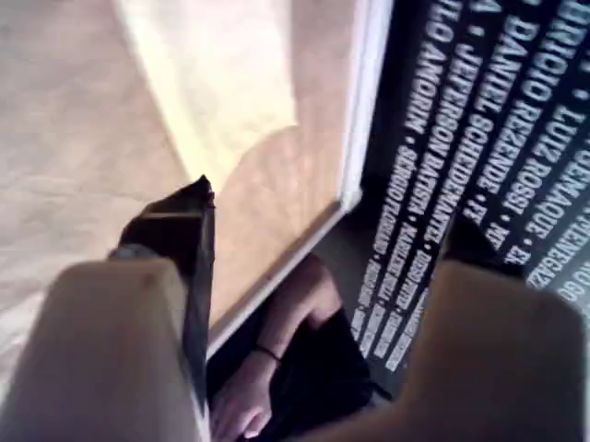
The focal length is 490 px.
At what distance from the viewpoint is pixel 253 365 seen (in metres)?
0.91

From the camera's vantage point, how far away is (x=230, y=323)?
0.76 meters
